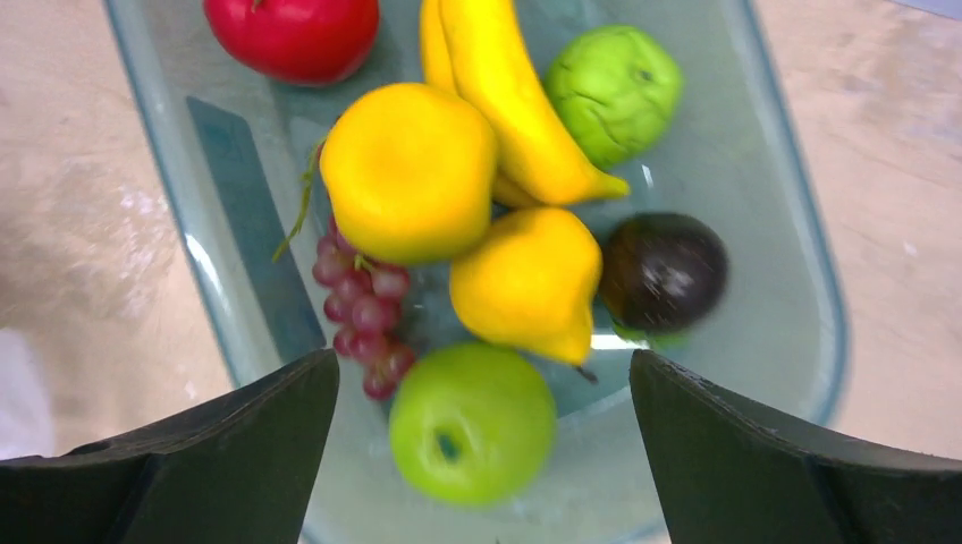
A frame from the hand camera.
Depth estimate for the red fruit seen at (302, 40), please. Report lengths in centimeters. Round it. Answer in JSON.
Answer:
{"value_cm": 22}
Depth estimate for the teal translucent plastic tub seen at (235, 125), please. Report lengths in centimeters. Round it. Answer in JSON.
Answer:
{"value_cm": 23}
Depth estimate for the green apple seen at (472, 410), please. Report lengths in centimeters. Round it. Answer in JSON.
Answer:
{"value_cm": 21}
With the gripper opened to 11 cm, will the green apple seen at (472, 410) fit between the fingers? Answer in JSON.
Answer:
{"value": true}
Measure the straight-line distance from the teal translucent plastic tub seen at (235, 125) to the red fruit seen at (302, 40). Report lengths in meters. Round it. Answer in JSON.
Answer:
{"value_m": 0.05}
